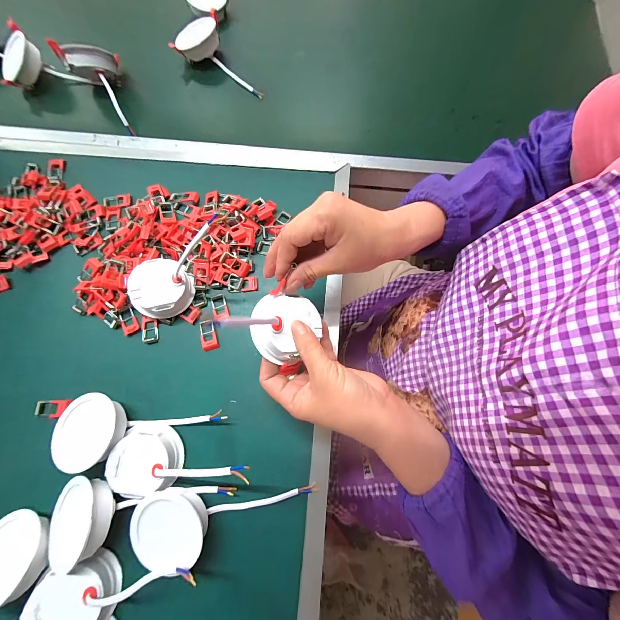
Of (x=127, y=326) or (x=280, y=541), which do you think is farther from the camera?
(x=127, y=326)

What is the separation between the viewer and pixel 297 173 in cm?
38.6

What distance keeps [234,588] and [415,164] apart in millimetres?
553

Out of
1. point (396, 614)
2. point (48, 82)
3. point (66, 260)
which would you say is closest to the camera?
point (66, 260)

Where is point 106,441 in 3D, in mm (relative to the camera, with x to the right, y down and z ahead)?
(-202, 130, 267)

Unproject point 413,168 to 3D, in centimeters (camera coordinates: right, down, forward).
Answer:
(15.2, -20.7, 39.4)

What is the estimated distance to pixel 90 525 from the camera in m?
0.23

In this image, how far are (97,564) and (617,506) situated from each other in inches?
15.53

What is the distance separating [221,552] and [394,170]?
51.5cm

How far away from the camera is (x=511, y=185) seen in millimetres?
264

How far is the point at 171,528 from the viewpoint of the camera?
24.7 centimetres

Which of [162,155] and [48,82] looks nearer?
[162,155]

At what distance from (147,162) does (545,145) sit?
49.0 centimetres

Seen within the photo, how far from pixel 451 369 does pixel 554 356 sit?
9.1 centimetres

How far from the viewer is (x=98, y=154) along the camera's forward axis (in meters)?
0.40

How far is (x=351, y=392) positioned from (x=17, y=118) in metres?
0.64

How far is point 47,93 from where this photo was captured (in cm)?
44.5

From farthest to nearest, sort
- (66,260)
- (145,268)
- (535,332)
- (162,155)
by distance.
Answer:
(162,155)
(66,260)
(145,268)
(535,332)

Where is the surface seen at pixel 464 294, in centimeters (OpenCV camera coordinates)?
(13.6, -1.4, 23.7)

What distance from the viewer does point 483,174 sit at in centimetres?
27.0

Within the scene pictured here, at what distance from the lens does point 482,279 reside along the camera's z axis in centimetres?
22.4

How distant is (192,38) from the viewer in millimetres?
447

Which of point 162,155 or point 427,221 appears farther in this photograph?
point 162,155
